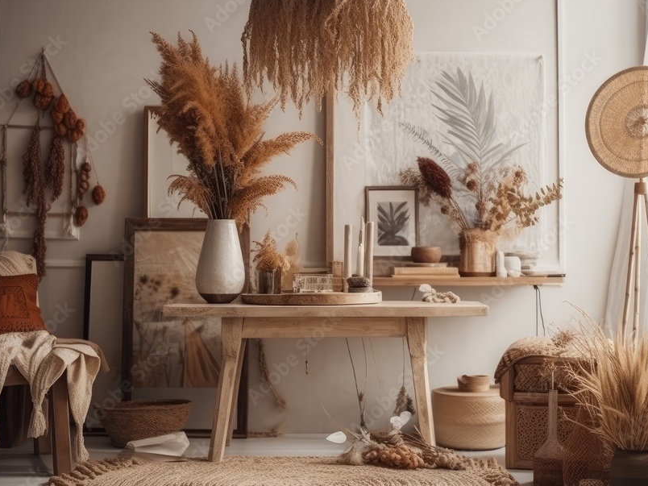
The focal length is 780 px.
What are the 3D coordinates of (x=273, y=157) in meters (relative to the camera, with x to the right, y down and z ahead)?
(-0.28, -0.47, 4.29)

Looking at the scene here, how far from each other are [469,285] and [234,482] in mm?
1818

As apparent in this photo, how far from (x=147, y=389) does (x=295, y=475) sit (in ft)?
4.48

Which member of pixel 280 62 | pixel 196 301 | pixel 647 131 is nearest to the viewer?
pixel 280 62

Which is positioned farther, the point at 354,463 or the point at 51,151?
the point at 51,151

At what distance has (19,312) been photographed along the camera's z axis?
12.8ft

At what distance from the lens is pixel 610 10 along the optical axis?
4573 mm

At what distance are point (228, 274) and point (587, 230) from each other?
7.06ft

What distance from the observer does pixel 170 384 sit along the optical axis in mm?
4452

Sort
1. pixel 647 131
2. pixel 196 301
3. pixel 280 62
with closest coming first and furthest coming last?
pixel 280 62 < pixel 647 131 < pixel 196 301

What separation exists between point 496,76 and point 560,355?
1.81m

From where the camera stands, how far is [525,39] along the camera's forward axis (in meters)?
4.59

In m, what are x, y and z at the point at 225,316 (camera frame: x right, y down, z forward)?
(-0.47, 0.35, 3.66)

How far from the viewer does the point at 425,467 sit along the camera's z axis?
3.61 meters

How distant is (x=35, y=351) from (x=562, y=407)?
2.41 metres

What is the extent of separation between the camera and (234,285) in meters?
3.95

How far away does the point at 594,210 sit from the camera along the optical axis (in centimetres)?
457

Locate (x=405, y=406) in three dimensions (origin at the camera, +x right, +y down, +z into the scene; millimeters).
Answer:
(469, 948, 4476)

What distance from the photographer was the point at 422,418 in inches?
145

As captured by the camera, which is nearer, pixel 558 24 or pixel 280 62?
pixel 280 62

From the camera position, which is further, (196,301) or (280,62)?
(196,301)

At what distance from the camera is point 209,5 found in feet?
15.1

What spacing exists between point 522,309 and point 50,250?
2.81 metres
